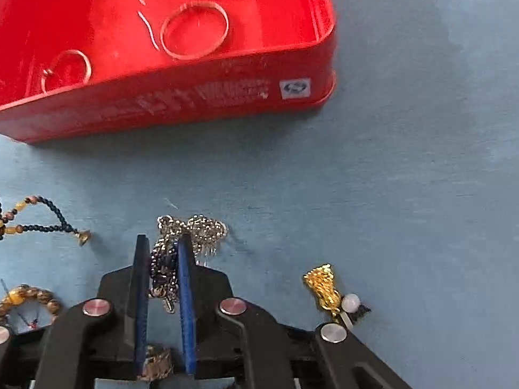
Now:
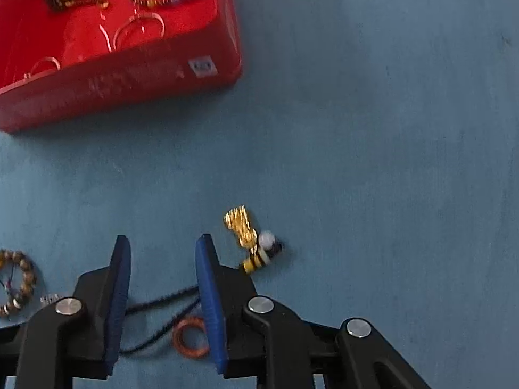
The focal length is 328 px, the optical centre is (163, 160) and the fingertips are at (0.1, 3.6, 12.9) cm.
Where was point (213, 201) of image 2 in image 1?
[293, 255]
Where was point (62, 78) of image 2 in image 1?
[101, 92]
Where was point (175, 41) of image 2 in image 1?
[267, 59]
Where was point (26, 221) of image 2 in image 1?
[52, 253]
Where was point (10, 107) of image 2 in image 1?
[30, 118]
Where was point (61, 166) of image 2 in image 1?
[95, 192]
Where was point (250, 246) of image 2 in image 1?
[332, 309]
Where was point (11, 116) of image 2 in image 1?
[30, 128]
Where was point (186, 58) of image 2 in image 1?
[277, 79]
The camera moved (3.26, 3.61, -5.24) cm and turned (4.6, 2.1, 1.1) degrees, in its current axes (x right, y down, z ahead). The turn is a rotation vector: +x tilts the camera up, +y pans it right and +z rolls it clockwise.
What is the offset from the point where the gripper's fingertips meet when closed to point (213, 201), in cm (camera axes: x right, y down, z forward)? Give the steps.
Match in image 1: (293, 255)
Lens distortion: too large to triangulate
Estimated depth ≈ 21.1 cm
Right of the camera = (x − centre x) × depth / focal length = (213 − 163) × 21.1 / 328 = 3.2 cm
Down from the camera = (y − centre y) × depth / focal length = (201 − 160) × 21.1 / 328 = 2.6 cm
From the fingertips = (right, down, depth) − fingertips = (3.2, 2.6, 21.1) − (0.1, 3.6, 12.9) = (3.1, -1.0, 8.2) cm
If I closed now, would that point be between the fingertips? no
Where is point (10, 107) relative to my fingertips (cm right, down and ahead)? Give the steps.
Match in image 1: (30, 118)
Lens distortion: too large to triangulate
Estimated depth ≈ 25.3 cm
Right of the camera ≈ -12.9 cm
Down from the camera ≈ -4.5 cm
From the fingertips = (right, down, depth) − fingertips = (-12.9, -4.5, 25.3) − (0.1, 3.6, 12.9) = (-13.0, -8.1, 12.4) cm
If I closed now, would that point be between the fingertips? no
